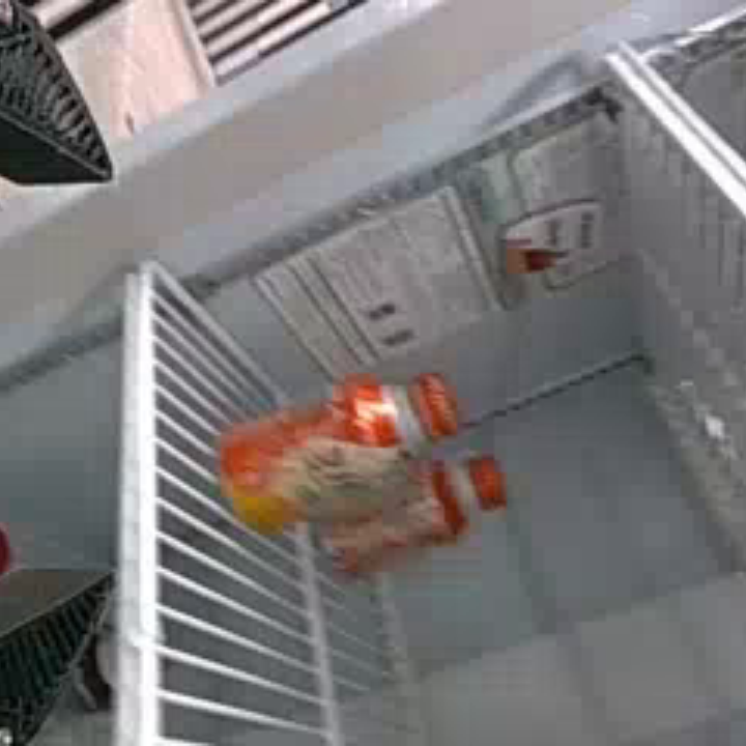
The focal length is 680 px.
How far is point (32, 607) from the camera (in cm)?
14.8
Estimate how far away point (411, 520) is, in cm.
45.0
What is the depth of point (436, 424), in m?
0.355
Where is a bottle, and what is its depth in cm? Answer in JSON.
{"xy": [315, 458], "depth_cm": 35.0}
